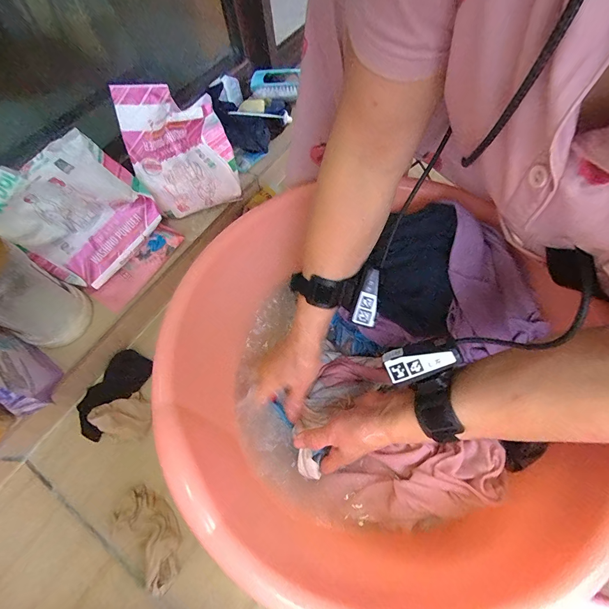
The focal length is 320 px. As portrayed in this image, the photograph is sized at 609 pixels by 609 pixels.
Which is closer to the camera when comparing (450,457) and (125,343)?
(450,457)

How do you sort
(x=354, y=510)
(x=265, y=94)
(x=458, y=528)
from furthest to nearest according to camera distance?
(x=265, y=94)
(x=354, y=510)
(x=458, y=528)

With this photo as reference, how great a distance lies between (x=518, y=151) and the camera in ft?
0.637

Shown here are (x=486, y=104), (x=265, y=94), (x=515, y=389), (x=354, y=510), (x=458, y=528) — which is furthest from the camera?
(x=265, y=94)

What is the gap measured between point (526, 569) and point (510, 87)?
345mm

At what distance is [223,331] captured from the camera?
0.458 m

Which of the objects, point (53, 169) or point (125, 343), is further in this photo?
point (125, 343)

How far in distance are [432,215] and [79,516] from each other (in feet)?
2.069

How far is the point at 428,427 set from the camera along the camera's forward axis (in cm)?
29.9

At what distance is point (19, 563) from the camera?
0.433 meters

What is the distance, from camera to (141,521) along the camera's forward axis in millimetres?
423

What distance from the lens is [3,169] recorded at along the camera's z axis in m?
0.404

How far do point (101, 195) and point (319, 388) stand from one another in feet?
1.384

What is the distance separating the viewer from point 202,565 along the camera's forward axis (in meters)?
0.412

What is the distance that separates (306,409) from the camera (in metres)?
0.415

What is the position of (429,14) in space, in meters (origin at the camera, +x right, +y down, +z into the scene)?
(0.073, -0.168, 0.187)

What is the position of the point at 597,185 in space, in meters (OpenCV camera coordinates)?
(0.153, -0.062, 0.168)

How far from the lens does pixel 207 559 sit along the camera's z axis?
16.30 inches

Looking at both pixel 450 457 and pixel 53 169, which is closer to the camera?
pixel 450 457

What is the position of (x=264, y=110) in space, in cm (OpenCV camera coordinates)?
(-8.3, -40.7, 67.5)

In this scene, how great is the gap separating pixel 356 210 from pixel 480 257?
0.586 feet

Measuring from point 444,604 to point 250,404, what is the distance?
27.8 centimetres

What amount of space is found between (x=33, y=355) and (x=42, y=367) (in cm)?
2.5
